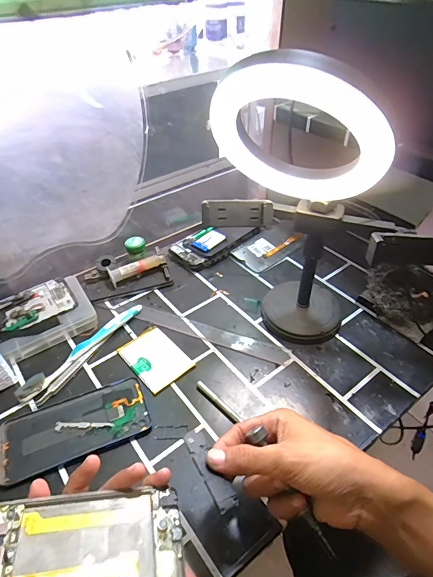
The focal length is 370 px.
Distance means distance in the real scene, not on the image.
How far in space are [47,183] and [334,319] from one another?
416 millimetres

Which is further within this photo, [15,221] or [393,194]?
[393,194]

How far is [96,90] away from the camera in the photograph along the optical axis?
18.17 inches

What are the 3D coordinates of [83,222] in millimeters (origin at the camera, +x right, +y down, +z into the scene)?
(-191, -95, 532)

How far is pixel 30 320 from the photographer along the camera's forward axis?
0.476 m

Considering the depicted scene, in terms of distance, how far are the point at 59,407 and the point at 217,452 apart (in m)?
0.215

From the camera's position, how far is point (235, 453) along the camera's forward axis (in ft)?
0.944

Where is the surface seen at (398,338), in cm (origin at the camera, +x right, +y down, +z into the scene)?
(23.9, 6.6, 48.7)

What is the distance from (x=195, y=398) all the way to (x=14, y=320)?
25.9 cm

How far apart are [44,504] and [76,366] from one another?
0.204 m

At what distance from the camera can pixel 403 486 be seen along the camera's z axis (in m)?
0.269

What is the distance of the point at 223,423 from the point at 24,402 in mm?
230

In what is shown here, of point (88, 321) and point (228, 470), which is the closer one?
point (228, 470)

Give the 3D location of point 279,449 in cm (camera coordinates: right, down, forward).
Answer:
(4.8, 12.1, 27.8)

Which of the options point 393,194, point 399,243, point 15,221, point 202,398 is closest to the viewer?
point 399,243

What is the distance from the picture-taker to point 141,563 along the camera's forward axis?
251mm

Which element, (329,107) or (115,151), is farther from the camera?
(115,151)

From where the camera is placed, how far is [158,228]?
67.2 centimetres

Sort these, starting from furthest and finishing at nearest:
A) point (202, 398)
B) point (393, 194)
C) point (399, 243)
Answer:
point (393, 194)
point (202, 398)
point (399, 243)

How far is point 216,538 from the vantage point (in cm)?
32.5

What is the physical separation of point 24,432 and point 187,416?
0.176m

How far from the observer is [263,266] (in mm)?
598

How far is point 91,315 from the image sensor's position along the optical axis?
0.504 meters
